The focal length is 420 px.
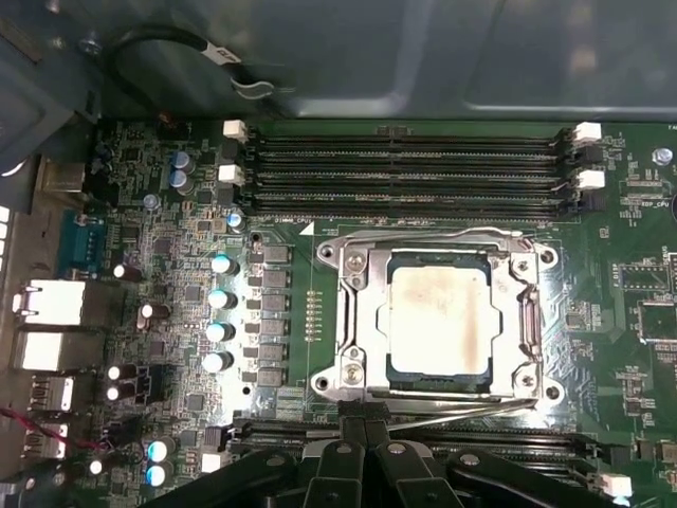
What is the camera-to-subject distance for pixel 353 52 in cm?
15.6

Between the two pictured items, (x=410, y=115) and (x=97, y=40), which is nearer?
(x=97, y=40)

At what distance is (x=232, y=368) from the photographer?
0.181 m

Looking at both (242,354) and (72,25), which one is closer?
(72,25)

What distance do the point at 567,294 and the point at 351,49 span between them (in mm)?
134

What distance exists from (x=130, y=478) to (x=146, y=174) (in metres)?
0.136

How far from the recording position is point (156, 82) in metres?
0.172

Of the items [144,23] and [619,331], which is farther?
[619,331]

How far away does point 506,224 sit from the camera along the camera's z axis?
18.3 centimetres

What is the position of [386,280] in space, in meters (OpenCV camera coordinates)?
(0.020, 0.009, 0.177)

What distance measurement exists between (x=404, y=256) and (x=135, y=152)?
13.6 cm

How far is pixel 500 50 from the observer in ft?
0.485

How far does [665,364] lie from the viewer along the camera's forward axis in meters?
0.171

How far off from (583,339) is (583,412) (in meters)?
0.030

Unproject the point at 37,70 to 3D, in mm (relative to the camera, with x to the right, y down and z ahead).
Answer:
(-97, -61, 133)

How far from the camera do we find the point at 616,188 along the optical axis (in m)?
0.184

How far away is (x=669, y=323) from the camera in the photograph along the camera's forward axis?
0.570ft
